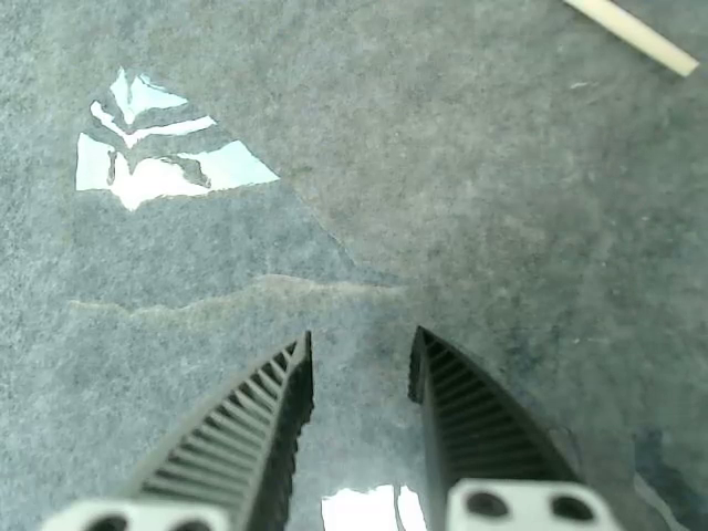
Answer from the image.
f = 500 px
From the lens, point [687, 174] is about 129 millimeters away.
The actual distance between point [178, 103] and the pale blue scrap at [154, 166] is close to 24 millimeters.
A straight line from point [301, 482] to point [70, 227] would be 122 millimeters long.
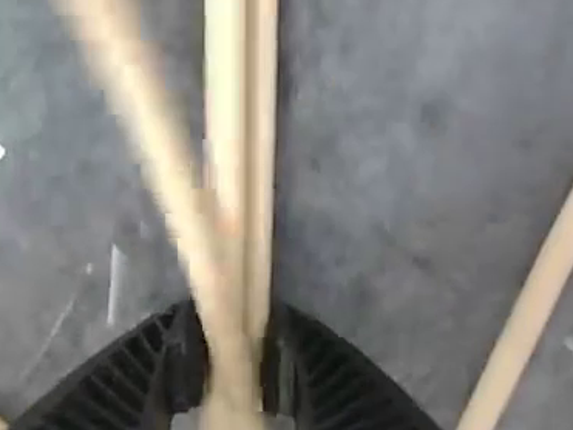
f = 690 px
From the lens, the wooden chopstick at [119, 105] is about 114 millimeters away.
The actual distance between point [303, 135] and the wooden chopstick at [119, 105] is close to 31 millimeters.
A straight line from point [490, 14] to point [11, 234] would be 88 millimeters long.
